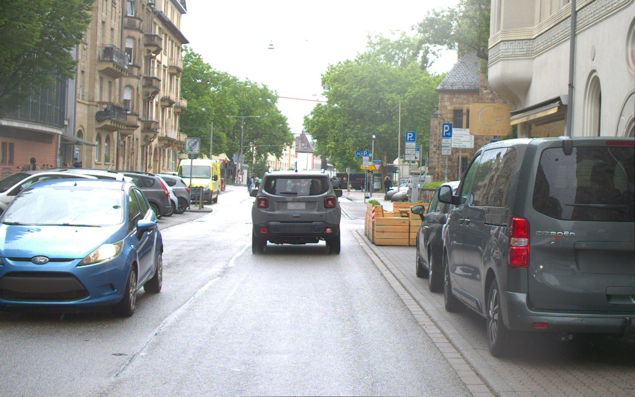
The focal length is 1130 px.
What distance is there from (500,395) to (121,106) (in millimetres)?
68585

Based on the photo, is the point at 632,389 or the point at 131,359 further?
the point at 131,359

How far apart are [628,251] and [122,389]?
13.3 feet

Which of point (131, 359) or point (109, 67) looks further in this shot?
point (109, 67)

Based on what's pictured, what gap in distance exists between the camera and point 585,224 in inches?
352

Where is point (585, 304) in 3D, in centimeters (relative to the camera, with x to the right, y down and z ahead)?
(213, 86, 895)

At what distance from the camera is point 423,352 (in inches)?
389

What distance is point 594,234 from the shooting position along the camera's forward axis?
8.92 meters

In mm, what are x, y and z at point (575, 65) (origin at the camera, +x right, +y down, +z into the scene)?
(5811, -2872, 25309)

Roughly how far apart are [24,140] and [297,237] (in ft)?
117

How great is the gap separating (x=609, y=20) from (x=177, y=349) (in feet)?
48.7

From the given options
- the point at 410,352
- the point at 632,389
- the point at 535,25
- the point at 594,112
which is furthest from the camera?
the point at 535,25

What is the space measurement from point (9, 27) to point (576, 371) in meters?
24.6

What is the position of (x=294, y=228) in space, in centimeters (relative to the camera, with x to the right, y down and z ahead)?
(-40, 64, 2180)

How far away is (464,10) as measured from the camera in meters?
46.1

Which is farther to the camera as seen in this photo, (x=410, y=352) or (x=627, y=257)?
(x=410, y=352)

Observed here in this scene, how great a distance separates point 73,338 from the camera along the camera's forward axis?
1110 cm

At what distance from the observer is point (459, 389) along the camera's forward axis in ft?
27.0

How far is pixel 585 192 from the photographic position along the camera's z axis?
890 cm

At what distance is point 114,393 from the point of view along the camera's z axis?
7.95 meters

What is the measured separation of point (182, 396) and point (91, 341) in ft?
9.14

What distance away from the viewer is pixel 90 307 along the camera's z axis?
11549 mm

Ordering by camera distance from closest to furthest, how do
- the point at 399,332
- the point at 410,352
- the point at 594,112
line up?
the point at 410,352, the point at 399,332, the point at 594,112
